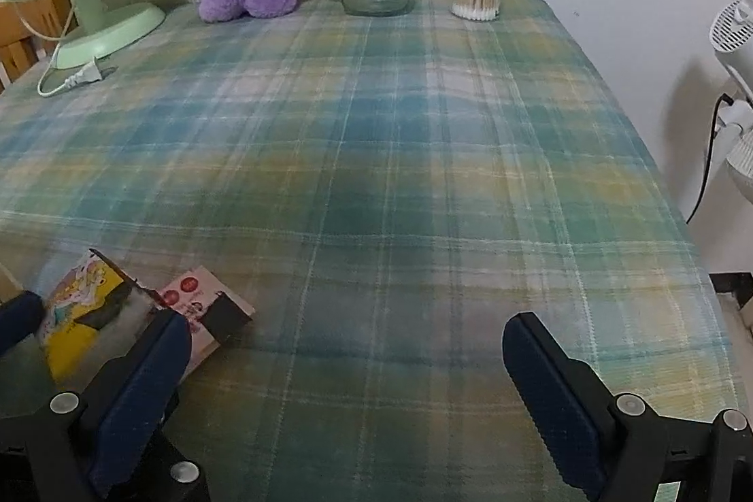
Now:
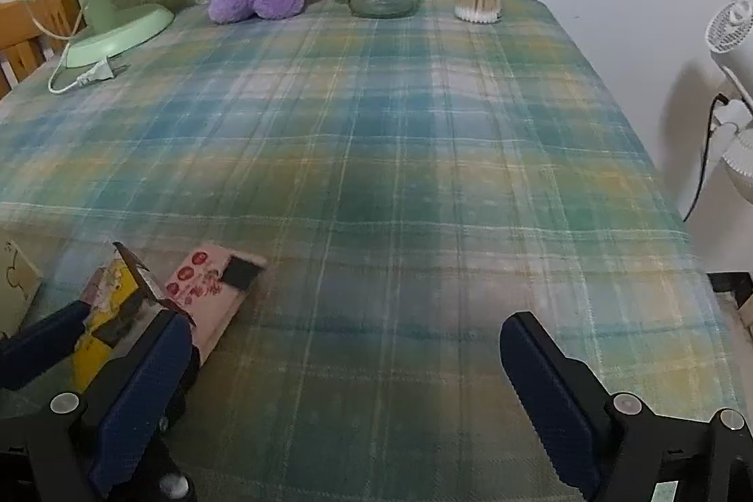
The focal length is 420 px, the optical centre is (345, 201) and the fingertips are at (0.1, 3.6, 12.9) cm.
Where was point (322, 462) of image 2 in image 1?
[304, 490]
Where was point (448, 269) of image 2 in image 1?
[440, 286]
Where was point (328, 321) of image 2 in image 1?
[311, 342]
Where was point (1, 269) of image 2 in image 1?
out of view
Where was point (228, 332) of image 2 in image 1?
[207, 354]
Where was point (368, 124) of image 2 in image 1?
[359, 129]
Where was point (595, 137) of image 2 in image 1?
[597, 141]
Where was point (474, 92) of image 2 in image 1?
[470, 93]
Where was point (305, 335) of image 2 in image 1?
[287, 358]
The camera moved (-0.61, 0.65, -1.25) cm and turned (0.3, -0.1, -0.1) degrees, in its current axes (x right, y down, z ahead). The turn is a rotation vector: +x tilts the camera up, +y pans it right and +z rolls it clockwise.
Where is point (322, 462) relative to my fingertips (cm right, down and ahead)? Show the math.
In image 1: (304, 490)
Lens distortion: too large to triangulate
Depth ≈ 12.9 cm
Right of the camera ≈ -0.8 cm
Down from the camera ≈ 9.4 cm
Offset = (right, down, depth) - fingertips = (-0.8, 9.4, 12.9) - (0.1, 3.6, 12.9) = (-0.9, 5.8, 0.0) cm
Between the fingers? no
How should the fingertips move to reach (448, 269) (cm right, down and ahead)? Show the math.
In image 1: (440, 286)
Lens distortion: too large to triangulate
Depth ≈ 18.6 cm
Right of the camera ≈ 4.7 cm
Down from the camera ≈ 3.1 cm
Offset = (right, down, depth) - fingertips = (4.7, 3.1, 18.6) - (0.1, 3.6, 12.9) = (4.6, -0.5, 5.7) cm
Between the fingers? no
